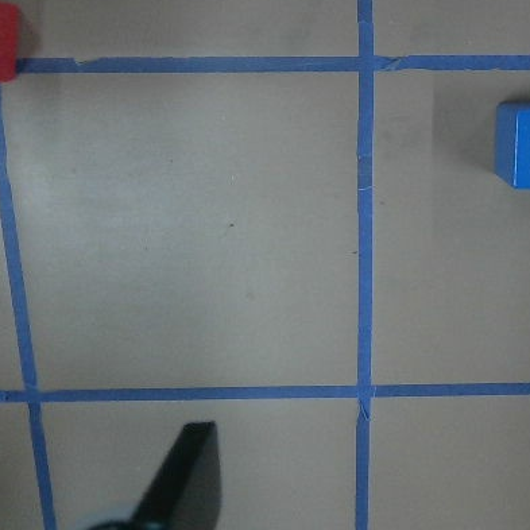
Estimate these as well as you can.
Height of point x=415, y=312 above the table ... 0.0 in.
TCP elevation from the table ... 11.0 in.
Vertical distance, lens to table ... 16.6 in.
